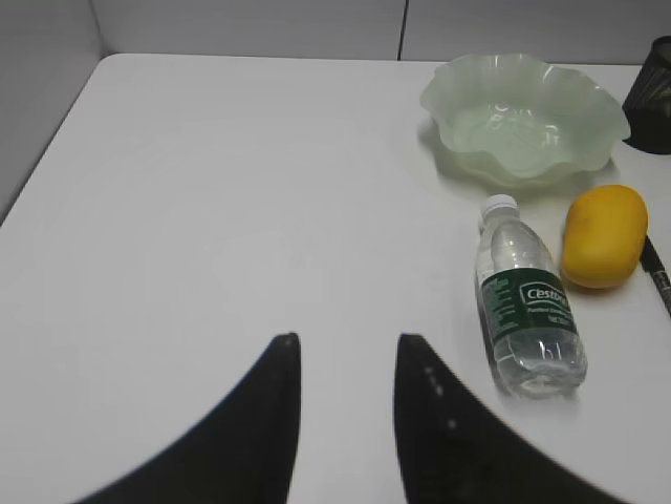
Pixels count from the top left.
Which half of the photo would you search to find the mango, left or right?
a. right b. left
a.

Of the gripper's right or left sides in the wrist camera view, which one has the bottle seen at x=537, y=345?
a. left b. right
b.

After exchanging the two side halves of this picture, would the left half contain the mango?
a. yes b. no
a.

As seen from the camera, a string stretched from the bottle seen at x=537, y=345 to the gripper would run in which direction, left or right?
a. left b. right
a.

